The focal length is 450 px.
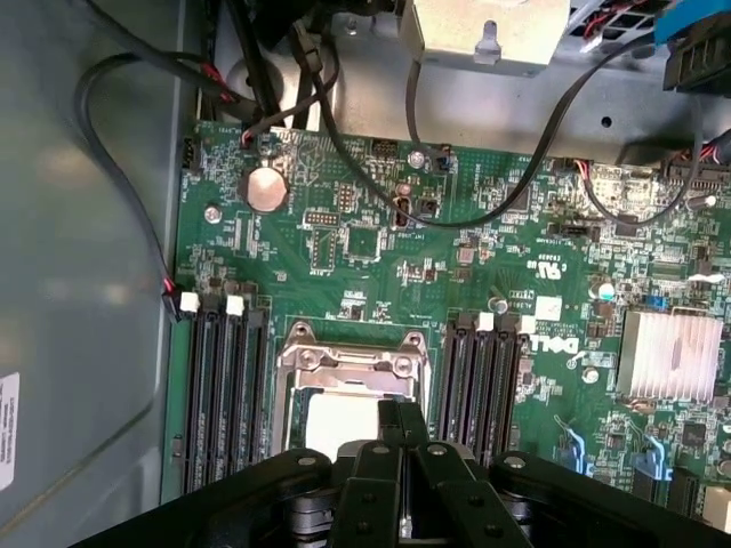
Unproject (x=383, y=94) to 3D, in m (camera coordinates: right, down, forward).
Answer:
(0.009, -0.095, 0.231)

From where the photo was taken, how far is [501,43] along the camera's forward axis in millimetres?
136

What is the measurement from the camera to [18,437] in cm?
12.0

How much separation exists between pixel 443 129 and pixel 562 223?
7.7 centimetres

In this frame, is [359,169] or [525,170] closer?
[359,169]

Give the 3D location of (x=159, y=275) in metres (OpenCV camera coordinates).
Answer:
(-0.094, -0.002, 0.204)

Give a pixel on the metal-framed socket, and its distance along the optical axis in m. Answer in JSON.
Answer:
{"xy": [354, 362], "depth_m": 0.219}

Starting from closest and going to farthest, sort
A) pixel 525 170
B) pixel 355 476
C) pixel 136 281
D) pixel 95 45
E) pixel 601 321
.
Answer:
pixel 355 476
pixel 95 45
pixel 136 281
pixel 525 170
pixel 601 321

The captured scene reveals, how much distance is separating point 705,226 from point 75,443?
0.29 metres

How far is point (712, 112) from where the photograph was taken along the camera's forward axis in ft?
0.77

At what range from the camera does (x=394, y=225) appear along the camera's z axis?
220 millimetres

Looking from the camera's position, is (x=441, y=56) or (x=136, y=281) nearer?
(x=441, y=56)

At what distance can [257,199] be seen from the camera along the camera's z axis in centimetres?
21.1

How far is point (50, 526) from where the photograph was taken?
0.451ft

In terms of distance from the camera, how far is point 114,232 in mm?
162

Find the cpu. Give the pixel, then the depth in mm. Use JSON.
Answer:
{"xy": [331, 424], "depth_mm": 218}

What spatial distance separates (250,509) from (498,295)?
0.555 feet

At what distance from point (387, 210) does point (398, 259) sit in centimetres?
2.4

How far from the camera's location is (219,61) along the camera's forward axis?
0.743 ft

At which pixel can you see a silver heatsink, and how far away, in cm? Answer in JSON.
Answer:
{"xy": [671, 354], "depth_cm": 22.2}
